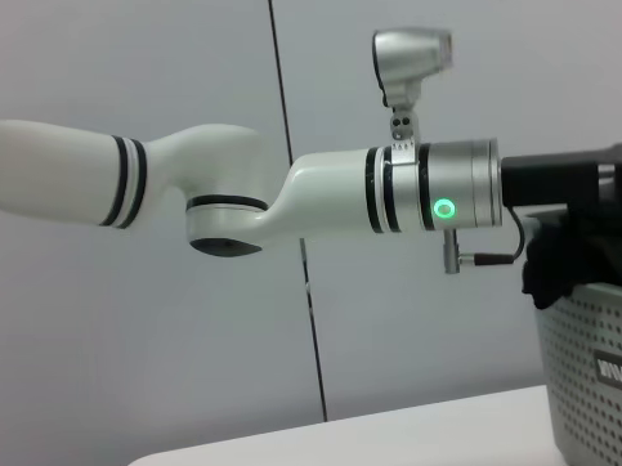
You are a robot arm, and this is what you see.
If you stretched a string from the spot at pixel (125,121) straight to the grey panelled wall located at (483,37), how long would it be? Reply in plain English.
Answer: Roughly 37.6cm in a straight line.
need distance the spot at pixel (14,384) to the spot at pixel (417,367)
Reply in plain English.
Answer: Looks like 41.0cm.
How far is the spot at pixel (14,384) from where the picture was taken? Reply in plain English.
Answer: Roughly 77.7cm from the viewpoint.
Between the spot at pixel (595,215) and the grey panelled wall located at (483,37), which is nearer the lens? Reply in plain English.
Answer: Going with the spot at pixel (595,215).
